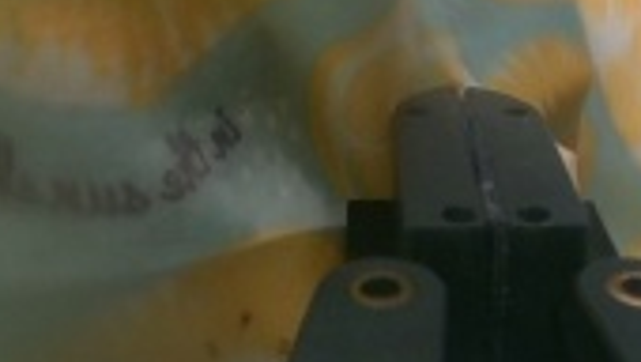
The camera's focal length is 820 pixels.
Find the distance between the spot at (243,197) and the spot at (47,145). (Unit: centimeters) 2.6 centimeters
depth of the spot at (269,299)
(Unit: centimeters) 11.1 centimeters
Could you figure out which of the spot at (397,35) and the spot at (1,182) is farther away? the spot at (397,35)
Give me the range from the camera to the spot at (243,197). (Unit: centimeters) 10.9 centimeters
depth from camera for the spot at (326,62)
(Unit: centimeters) 11.2 centimeters
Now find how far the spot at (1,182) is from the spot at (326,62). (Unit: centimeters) 4.3 centimeters
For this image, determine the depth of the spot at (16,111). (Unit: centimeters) 9.4 centimeters
